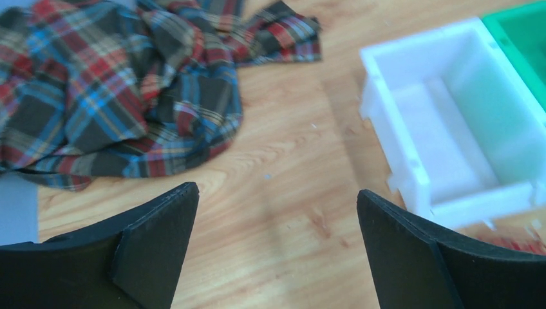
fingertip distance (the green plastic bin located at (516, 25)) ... 31.2 cm
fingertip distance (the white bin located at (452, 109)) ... 27.4 cm
